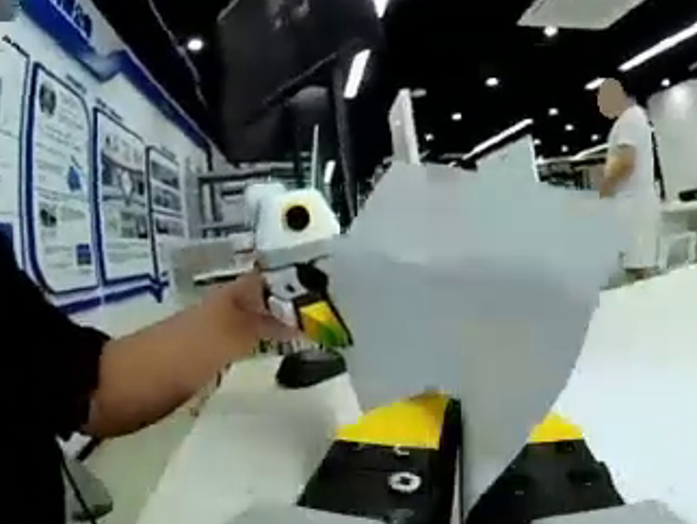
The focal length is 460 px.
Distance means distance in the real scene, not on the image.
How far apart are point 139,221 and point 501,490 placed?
3.558m

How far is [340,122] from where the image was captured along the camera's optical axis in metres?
1.004

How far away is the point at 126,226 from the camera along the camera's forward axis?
9.743 feet

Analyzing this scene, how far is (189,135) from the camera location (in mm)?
4922

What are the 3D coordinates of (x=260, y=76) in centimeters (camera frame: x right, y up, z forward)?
(-23.3, 44.0, 104.7)

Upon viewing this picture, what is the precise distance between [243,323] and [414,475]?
0.406 m

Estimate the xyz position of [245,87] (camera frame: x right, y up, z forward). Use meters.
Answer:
(-0.285, 0.436, 1.111)

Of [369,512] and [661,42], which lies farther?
[661,42]

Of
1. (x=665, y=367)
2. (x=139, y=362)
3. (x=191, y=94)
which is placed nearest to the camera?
(x=665, y=367)

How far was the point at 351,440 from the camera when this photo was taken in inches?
3.63

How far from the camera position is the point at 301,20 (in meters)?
0.883

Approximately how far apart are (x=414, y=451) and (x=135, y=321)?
318.8 cm

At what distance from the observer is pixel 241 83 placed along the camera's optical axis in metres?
1.122

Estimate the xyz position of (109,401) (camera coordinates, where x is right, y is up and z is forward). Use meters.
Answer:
(-0.268, -0.158, 0.435)

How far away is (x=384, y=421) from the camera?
100mm

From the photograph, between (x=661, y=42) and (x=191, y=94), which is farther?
(x=191, y=94)

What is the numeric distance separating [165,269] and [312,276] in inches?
143.04

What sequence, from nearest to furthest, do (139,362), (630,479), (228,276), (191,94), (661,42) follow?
(630,479) < (139,362) < (228,276) < (661,42) < (191,94)

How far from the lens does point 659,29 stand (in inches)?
134.07

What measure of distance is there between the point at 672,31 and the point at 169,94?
523.0cm

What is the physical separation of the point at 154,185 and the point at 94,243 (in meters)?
1.330

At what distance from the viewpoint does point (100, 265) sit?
2.482m

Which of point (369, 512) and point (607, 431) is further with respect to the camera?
point (607, 431)
